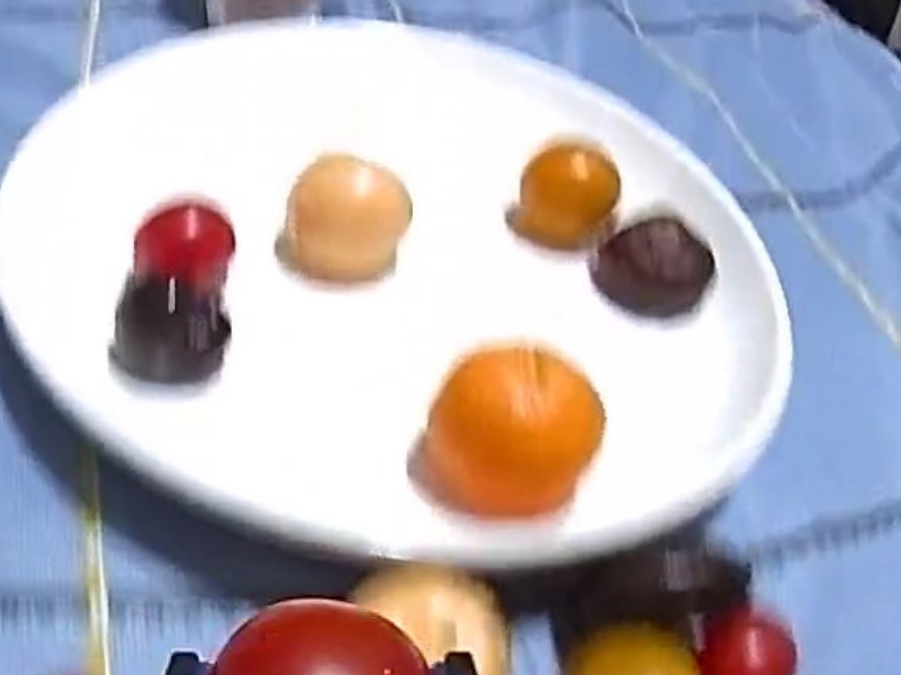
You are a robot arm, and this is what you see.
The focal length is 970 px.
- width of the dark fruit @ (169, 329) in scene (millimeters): 31
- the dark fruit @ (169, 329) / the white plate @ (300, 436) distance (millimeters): 47
